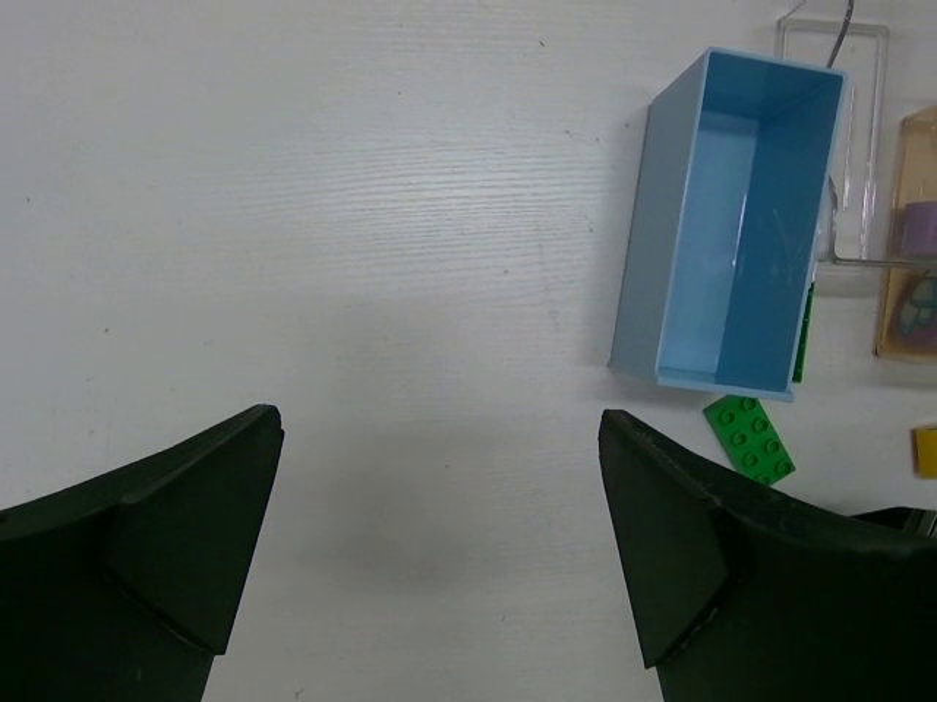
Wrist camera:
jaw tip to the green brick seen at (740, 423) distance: 28.0 centimetres.
